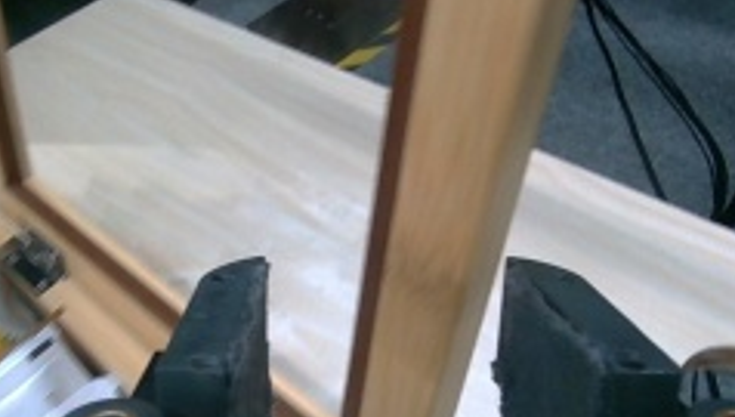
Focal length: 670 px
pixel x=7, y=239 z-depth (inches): 10.6
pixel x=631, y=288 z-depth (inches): 12.5
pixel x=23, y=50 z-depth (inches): 9.0
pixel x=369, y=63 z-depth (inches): 5.2
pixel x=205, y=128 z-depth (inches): 7.0
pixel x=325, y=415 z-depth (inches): 7.1
